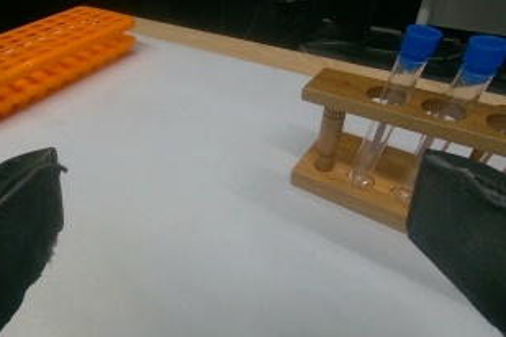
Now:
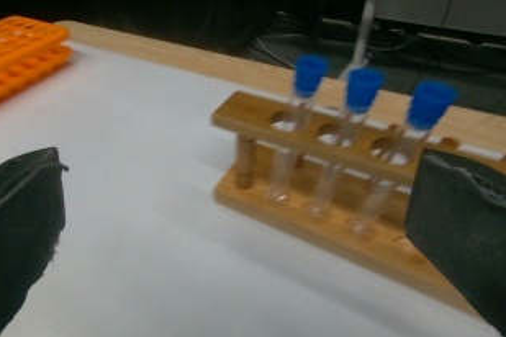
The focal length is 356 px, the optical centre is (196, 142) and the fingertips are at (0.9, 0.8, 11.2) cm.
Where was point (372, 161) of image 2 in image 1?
[490, 134]
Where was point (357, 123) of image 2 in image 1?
[469, 100]
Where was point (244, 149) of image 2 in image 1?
[331, 127]
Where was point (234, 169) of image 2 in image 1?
[315, 150]
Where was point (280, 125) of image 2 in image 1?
[377, 100]
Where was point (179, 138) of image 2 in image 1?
[248, 123]
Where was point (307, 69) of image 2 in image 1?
[418, 36]
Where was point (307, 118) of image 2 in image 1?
[408, 94]
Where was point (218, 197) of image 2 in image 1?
[296, 179]
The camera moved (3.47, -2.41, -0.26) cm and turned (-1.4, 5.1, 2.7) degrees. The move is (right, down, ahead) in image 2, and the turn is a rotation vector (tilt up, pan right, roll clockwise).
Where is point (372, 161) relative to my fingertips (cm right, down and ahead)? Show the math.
Same point in image 1: (490, 134)
Lens distortion: small
With the camera's turn undone = (490, 134) rotated by (1.4, -5.1, -2.7) degrees = (440, 114)
Disparity in x = 440 − 372 = 68 px
Pixels from centre = 440 − 196 = 244 px
Depth = (focal length × move right − pixels from centre × move ahead) / disparity = (356 × 3.47 − 244 × (-0.26)) / 68 = (1235.32 − (-63.44)) / 68 = 1298.76 / 68 = 19.1 cm
Right of the camera = (x − centre x) × depth / focal length = (372 − 196) × 19.1 / 356 = 9.4 cm
Down from the camera = (y − centre y) × depth / focal length = (161 − 142) × 19.1 / 356 = 1.0 cm
From the fingertips = (right, down, depth) − fingertips = (9.4, 1.0, 19.1) − (0.9, 0.8, 11.2) = (8.5, 0.2, 7.9) cm
Would closing now pinch that exact spot? no
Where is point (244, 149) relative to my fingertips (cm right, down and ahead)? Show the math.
Same point in image 1: (331, 127)
Lens distortion: small
With the camera's turn undone = (331, 127) rotated by (1.4, -5.1, -2.7) degrees = (295, 113)
Disparity in x = 295 − 244 = 51 px
Pixels from centre = 295 − 196 = 99 px
Depth = (focal length × move right − pixels from centre × move ahead) / disparity = (356 × 3.47 − 99 × (-0.26)) / 51 = (1235.32 − (-25.74)) / 51 = 1261.06 / 51 = 24.7 cm
Right of the camera = (x − centre x) × depth / focal length = (244 − 196) × 24.7 / 356 = 3.3 cm
Down from the camera = (y − centre y) × depth / focal length = (149 − 142) × 24.7 / 356 = 0.5 cm
From the fingertips = (right, down, depth) − fingertips = (3.3, 0.5, 24.7) − (0.9, 0.8, 11.2) = (2.4, -0.3, 13.5) cm
Would closing now pinch that exact spot? no
